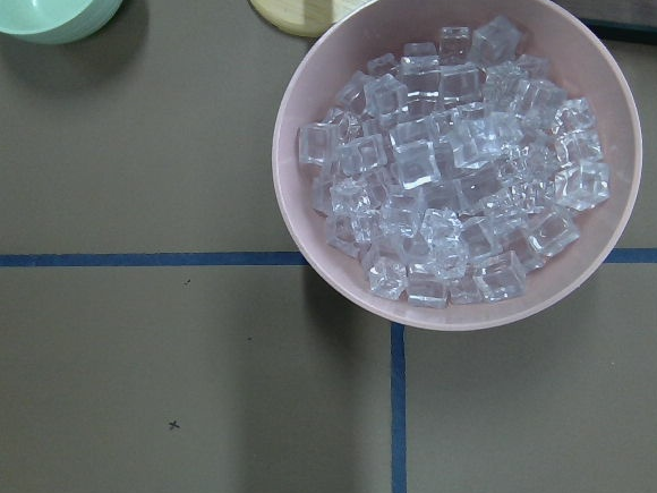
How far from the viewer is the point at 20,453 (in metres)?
0.405

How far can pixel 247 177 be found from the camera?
409 millimetres

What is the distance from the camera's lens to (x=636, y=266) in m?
0.368

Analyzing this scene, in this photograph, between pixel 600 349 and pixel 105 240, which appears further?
pixel 105 240

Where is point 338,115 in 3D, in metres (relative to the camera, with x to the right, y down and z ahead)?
(0.006, -0.088, 0.350)

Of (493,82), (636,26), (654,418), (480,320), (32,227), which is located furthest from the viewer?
(32,227)

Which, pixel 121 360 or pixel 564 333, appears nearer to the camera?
pixel 564 333

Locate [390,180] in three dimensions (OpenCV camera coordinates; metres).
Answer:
(0.039, -0.042, 0.333)

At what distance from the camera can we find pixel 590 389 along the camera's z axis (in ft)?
1.186

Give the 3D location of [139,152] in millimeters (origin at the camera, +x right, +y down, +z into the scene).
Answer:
(-152, -76, 423)

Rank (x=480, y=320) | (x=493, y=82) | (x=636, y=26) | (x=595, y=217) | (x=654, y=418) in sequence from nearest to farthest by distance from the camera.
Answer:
(x=480, y=320) < (x=595, y=217) < (x=493, y=82) < (x=654, y=418) < (x=636, y=26)

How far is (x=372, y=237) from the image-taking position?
334 millimetres

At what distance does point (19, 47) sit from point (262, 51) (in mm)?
213

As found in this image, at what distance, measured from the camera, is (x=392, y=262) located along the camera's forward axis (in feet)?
1.080

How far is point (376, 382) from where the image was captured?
1.244 feet

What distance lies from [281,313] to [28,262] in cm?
21.3

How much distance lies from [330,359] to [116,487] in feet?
0.622

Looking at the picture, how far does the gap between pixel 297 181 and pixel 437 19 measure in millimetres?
135

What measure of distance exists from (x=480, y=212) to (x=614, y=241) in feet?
0.250

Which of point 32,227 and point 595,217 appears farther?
point 32,227

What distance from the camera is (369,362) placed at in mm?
381

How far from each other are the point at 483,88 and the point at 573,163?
7.2cm

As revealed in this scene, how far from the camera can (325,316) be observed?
0.389 m
